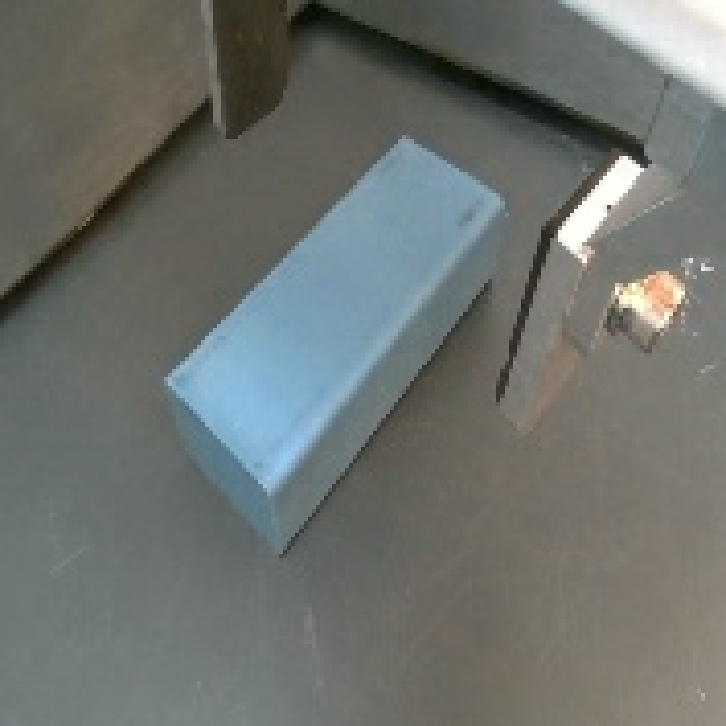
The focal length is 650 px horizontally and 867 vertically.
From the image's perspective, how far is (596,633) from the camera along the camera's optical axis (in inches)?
6.14

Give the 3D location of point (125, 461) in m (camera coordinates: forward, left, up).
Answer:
(0.181, 0.068, -0.021)

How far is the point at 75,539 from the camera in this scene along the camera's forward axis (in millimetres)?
169

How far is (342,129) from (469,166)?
5.2 cm

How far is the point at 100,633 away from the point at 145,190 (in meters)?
0.131

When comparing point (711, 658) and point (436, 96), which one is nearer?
point (711, 658)

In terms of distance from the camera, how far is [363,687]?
150 mm

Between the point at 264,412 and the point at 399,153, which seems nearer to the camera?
the point at 264,412

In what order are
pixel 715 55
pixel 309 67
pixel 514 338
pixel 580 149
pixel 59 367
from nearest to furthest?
1. pixel 715 55
2. pixel 514 338
3. pixel 59 367
4. pixel 580 149
5. pixel 309 67

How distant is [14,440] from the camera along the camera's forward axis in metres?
0.185

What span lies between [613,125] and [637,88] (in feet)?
0.040

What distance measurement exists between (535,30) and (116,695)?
0.731 feet

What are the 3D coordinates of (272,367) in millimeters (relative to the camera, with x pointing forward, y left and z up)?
(164, 23, -1)

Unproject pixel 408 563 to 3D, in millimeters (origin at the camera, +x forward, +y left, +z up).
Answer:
(165, -11, -39)

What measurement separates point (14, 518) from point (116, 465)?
2.9 cm

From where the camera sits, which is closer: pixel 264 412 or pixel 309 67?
pixel 264 412

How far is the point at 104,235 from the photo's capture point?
228 millimetres

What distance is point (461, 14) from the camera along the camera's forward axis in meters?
0.261

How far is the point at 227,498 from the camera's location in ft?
0.575

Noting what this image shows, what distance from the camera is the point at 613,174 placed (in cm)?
10.6

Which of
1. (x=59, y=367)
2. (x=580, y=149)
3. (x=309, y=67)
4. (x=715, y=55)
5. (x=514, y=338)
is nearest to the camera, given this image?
(x=715, y=55)

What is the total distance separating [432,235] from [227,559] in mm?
89

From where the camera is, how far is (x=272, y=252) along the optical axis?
22.2 cm
